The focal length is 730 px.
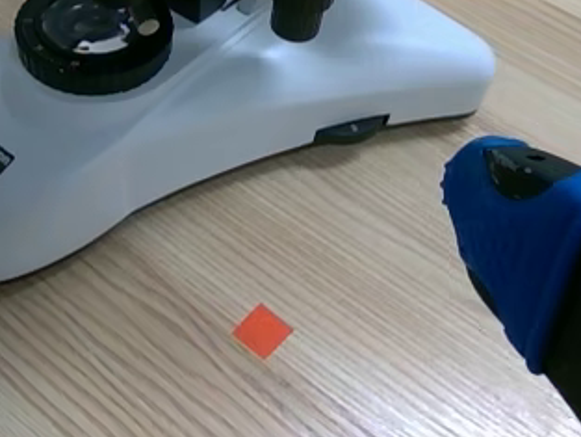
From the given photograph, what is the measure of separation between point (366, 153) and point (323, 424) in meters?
0.150

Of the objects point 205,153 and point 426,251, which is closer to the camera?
point 205,153

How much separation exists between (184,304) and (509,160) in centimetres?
23.5

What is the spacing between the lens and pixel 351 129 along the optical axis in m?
0.370

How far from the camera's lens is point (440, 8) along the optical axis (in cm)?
47.9

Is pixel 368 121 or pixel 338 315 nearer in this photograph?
pixel 338 315

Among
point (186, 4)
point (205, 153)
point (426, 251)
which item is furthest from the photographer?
point (426, 251)

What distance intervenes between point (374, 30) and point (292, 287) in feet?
0.440

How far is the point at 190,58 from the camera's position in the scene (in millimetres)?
310

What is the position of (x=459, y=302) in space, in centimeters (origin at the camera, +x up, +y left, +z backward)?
(-3.8, -7.8, -34.8)

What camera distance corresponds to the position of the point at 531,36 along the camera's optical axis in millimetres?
474

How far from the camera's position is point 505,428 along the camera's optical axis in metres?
0.316

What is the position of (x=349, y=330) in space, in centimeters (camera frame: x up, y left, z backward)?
(-4.9, -2.6, -33.1)

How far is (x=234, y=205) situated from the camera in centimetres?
35.9

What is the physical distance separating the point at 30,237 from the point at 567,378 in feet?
0.781

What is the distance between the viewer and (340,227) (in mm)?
361

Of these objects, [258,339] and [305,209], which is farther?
[305,209]

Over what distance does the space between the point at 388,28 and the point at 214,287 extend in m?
0.156

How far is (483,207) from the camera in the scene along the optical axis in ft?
0.377

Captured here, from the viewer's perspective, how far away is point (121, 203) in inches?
12.42

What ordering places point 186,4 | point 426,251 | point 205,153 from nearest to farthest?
1. point 186,4
2. point 205,153
3. point 426,251

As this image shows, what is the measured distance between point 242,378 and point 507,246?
0.216 meters

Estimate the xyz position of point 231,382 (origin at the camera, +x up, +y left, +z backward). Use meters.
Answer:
(-0.067, 0.025, -0.308)
